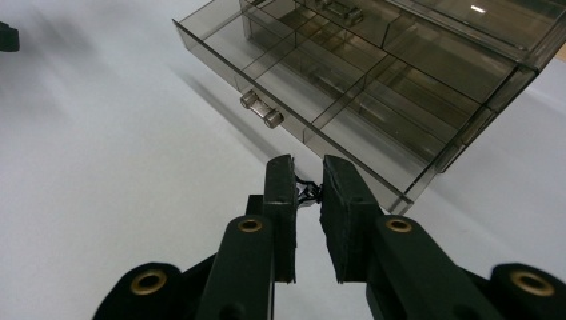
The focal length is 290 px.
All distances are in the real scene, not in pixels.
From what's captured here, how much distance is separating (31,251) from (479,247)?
312mm

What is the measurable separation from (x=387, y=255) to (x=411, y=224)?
1.2cm

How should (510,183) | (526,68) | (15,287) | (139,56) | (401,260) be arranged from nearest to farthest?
(401,260) < (526,68) < (15,287) < (510,183) < (139,56)

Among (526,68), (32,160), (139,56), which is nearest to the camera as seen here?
(526,68)

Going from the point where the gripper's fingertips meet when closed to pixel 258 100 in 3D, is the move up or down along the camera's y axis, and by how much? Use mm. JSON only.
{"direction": "up", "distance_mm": 49}

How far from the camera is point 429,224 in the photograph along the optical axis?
0.205 m

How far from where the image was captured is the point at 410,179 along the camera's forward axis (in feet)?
0.734

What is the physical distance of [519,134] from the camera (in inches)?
9.54

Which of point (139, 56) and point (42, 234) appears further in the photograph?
point (139, 56)

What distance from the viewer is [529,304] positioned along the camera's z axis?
5.0 centimetres

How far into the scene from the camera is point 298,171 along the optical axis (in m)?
0.231

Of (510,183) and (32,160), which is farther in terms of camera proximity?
(32,160)

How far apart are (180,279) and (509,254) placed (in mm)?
222

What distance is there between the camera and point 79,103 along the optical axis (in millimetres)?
276

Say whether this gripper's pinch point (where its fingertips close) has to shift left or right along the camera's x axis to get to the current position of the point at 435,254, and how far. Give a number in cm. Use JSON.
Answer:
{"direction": "right", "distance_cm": 2.3}

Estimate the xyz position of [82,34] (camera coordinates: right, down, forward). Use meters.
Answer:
(-0.232, -0.146, 0.333)

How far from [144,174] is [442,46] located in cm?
22.7

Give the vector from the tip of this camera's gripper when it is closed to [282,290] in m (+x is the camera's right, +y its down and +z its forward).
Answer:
(-0.009, 0.077, 0.074)

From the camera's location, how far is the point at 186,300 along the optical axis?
0.060 m

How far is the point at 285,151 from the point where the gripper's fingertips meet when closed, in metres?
0.129

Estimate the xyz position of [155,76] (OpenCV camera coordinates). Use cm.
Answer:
(-12.8, -8.4, 29.2)

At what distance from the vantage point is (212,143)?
247 mm

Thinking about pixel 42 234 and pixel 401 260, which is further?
pixel 42 234

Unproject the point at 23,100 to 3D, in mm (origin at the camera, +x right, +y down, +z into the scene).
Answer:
(-253, -58, 281)

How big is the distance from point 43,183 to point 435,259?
0.932 feet

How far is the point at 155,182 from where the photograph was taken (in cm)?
22.9

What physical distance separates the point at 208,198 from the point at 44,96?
0.686ft
